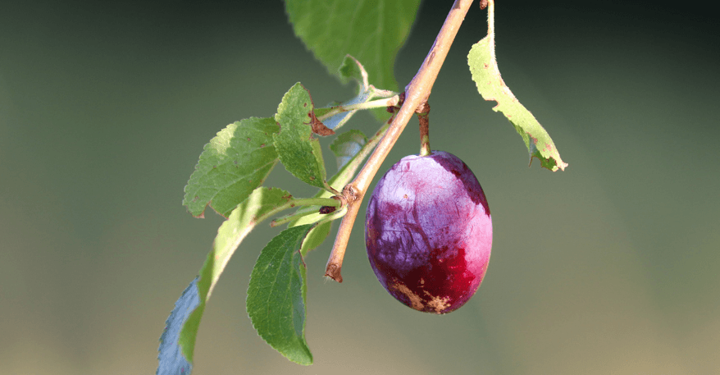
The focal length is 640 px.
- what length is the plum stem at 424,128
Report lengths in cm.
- 1.5 cm
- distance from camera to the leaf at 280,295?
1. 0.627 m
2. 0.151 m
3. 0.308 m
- 2.
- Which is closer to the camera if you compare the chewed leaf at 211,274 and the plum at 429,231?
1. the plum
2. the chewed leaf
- 2.
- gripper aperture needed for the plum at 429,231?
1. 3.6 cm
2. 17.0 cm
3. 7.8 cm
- 1.
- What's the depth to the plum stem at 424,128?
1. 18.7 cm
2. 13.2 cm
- 1.
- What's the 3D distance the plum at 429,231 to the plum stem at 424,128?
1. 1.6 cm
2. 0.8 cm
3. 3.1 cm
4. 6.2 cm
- 3.
